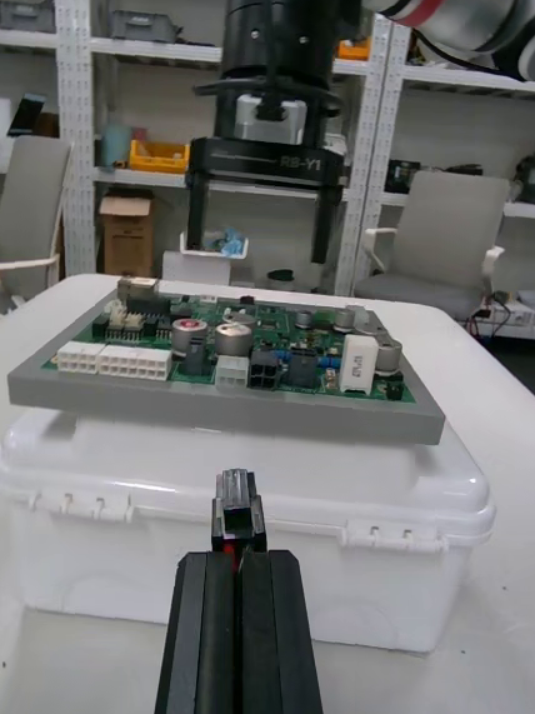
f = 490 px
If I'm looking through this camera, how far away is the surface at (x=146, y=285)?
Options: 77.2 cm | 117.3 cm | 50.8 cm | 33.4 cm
33.4 cm

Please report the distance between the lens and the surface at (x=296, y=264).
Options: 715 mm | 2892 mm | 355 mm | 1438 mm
2892 mm

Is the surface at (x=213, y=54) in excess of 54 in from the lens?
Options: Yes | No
Yes

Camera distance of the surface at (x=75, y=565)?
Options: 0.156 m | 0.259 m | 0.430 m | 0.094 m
0.259 m

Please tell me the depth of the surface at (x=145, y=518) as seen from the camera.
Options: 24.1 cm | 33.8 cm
24.1 cm

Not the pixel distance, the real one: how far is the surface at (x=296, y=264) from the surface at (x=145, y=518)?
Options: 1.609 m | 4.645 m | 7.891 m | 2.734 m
2.734 m

